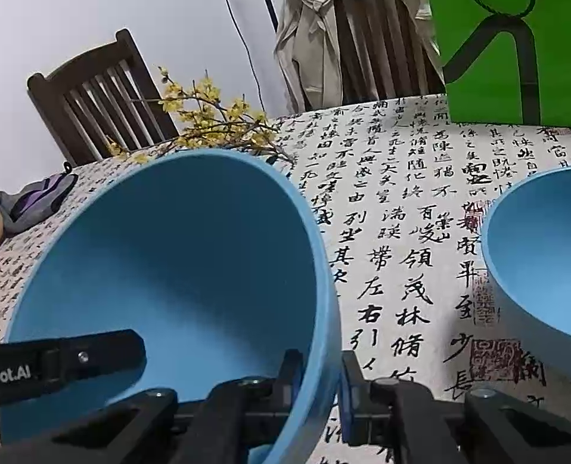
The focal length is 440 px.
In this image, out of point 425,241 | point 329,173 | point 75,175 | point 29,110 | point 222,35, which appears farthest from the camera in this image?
point 222,35

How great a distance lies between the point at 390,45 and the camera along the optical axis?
114.4 cm

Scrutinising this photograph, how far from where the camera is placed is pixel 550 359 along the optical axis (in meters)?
0.178

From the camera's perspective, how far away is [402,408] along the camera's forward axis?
0.263 feet

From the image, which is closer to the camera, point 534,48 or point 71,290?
point 71,290

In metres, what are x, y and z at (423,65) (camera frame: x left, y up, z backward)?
(-0.376, 0.467, -1.132)

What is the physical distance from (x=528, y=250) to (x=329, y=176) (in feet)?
0.879

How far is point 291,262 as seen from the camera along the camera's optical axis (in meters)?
0.154

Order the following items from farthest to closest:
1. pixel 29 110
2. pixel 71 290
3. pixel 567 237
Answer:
pixel 29 110 → pixel 567 237 → pixel 71 290

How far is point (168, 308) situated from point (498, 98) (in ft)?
1.442

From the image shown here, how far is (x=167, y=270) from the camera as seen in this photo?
18.9 cm

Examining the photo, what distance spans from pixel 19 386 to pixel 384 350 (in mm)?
213

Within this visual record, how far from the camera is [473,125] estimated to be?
1.595 feet

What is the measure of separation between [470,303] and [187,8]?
1.622m

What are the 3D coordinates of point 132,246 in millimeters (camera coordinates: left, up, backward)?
(67, -6, -185)

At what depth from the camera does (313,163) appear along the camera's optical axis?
0.526 m

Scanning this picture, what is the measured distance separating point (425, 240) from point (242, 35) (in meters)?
1.670

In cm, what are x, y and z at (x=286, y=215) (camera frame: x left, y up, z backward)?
(0.0, 0.5, -14.2)

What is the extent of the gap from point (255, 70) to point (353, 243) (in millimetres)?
1641

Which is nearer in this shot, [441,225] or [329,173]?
[441,225]

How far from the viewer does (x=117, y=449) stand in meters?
0.064

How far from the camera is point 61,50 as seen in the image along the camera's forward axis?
1011mm

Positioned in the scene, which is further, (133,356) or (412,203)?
(412,203)
